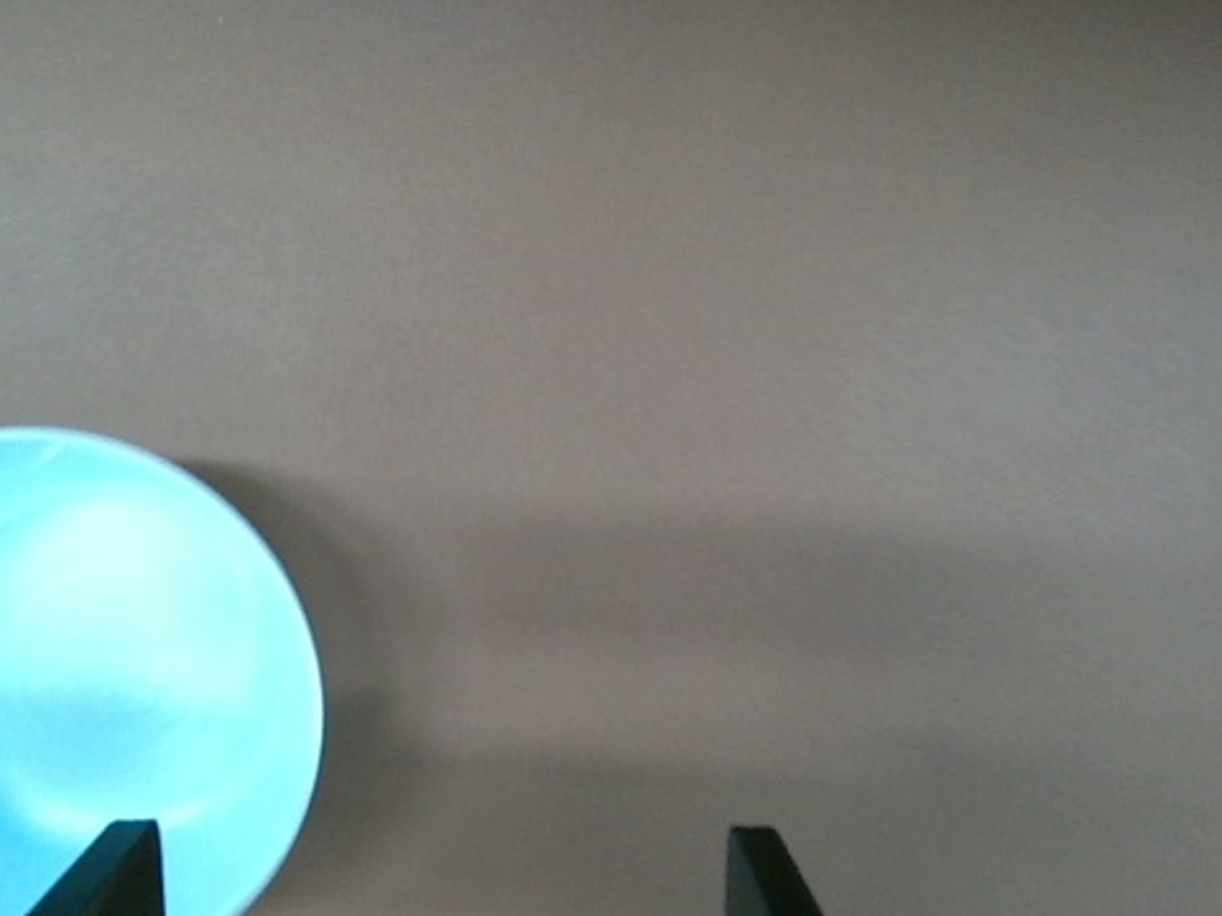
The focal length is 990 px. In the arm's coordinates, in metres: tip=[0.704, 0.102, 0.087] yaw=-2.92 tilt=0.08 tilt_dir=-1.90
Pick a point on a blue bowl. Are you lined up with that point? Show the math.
Blue bowl: pixel (21, 641)
Where the gripper would land: (458, 711)
Gap right in the image ≈ -0.106 m
Gap up in the image ≈ 0.022 m
Image right, in the arm's axes = (cos(yaw), sin(yaw)) = (cos(-2.92), sin(-2.92)) = (-0.976, -0.220)
Image up, in the arm's axes = (-sin(yaw), cos(yaw)) = (0.220, -0.976)
Move = gap right · image right + gap up · image up = -0.106 · (-0.976, -0.220) + 0.022 · (0.220, -0.976) = (0.108, 0.002) m
New position = tip + move = (0.704, 0.102) + (0.108, 0.002) = (0.812, 0.104) m
Length of the move = √(0.108² + 0.002²) = 0.108 m
Lined up (within 0.02 m)? 0.108 ≥ 0.02, so no
